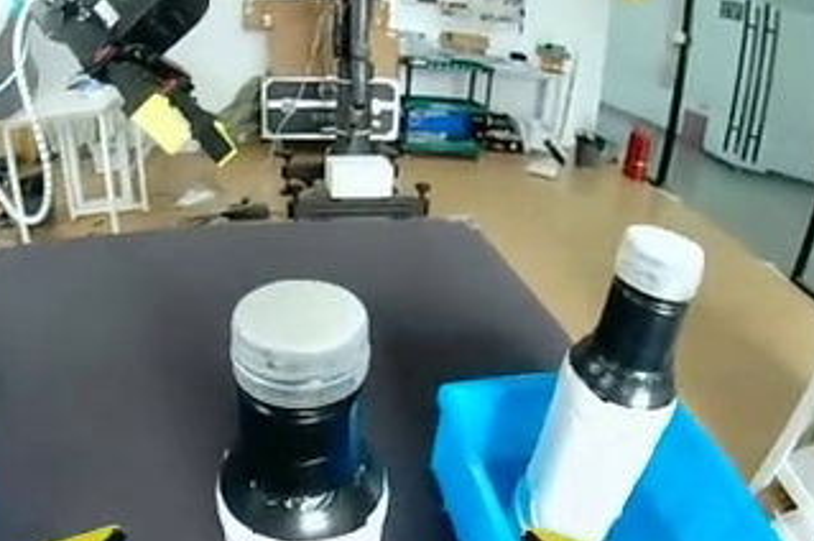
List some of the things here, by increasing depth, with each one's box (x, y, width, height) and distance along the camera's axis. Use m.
1. red fire extinguisher: [623, 125, 30, 56]; 3.652 m
2. cardboard box: [439, 31, 51, 25]; 3.775 m

